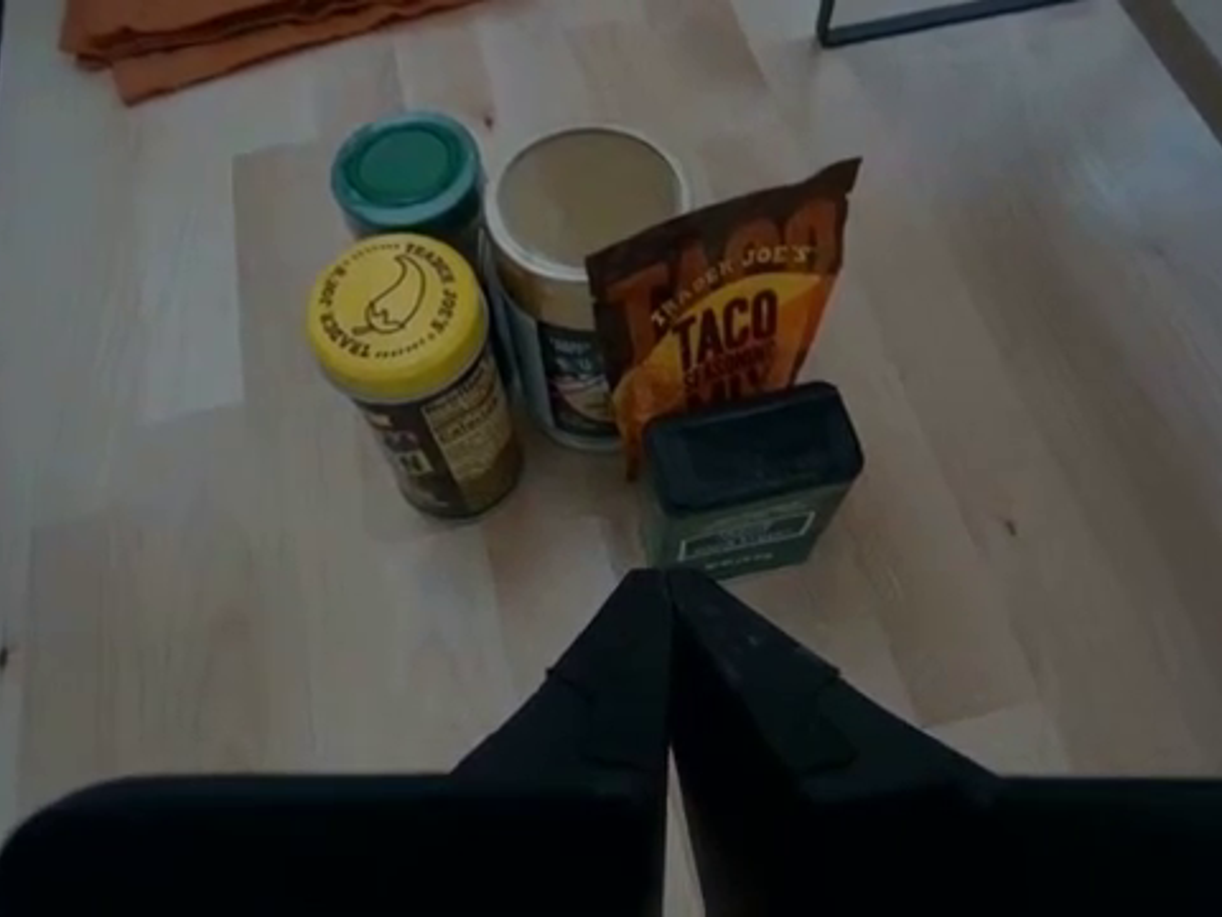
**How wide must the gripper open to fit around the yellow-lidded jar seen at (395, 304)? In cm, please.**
About 3.9 cm, judging by the image.

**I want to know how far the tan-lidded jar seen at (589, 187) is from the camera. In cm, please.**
I'd say 23.7 cm.

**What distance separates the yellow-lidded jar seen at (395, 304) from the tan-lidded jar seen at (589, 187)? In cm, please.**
Close to 6.5 cm.

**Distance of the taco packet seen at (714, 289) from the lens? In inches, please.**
Somewhere near 9.3 in.

